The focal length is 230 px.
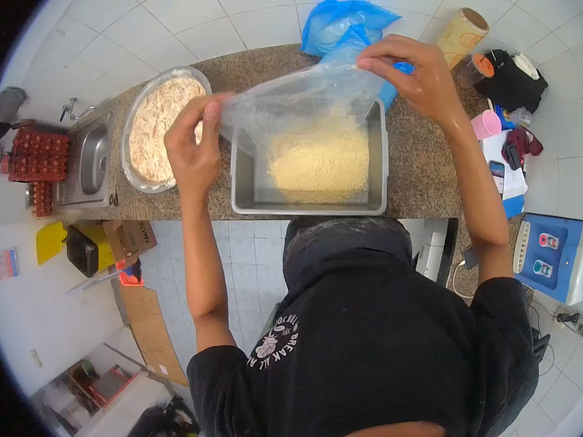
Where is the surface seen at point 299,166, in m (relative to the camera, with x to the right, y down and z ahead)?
(0.022, -0.144, 0.613)

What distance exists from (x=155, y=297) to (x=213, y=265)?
2110mm

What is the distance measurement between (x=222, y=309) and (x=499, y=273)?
1.513ft

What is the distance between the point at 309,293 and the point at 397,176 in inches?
18.86

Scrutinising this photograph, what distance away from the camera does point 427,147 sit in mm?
589

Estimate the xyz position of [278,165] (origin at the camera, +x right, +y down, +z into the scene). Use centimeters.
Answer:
(-4.1, -15.3, 64.2)

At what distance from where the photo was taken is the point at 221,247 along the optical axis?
164.7 centimetres

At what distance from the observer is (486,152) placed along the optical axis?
1.671 ft

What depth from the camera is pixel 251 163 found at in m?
0.65

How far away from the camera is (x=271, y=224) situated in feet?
5.30

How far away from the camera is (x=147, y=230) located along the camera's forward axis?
1.70 metres

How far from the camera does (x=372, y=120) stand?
1.876ft

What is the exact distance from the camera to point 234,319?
1708 mm

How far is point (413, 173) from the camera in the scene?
60.2 cm

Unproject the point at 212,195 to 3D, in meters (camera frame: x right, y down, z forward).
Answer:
(-0.258, -0.072, 0.702)
